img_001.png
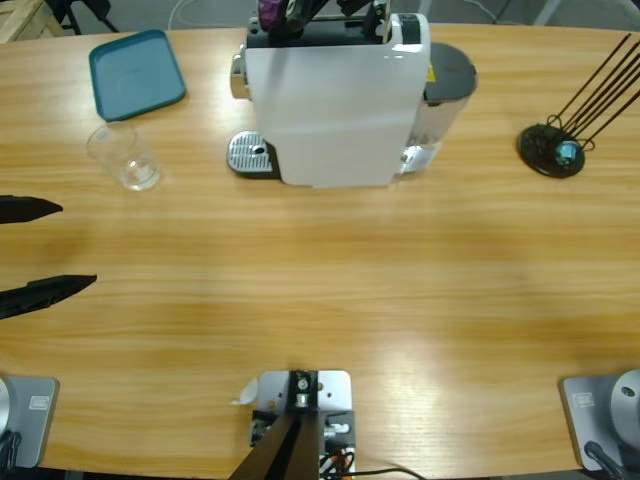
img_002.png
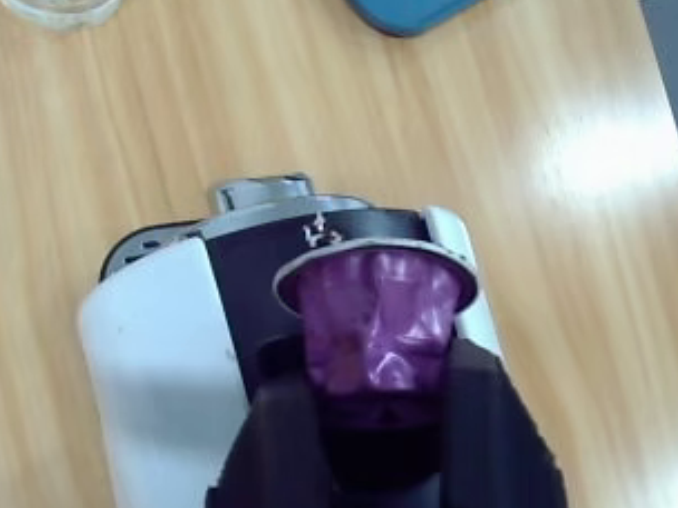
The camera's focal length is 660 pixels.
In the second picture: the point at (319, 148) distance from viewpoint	15.8 in
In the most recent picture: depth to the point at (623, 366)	16.5 in
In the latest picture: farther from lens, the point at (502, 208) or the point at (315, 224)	The point at (502, 208)
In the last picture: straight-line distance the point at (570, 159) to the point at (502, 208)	2.7 in
